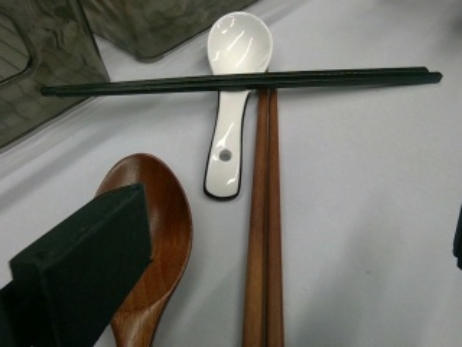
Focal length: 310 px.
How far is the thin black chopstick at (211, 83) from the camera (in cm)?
19.2
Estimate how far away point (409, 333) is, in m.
0.123
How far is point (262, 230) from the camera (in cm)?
13.9
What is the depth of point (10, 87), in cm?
14.4
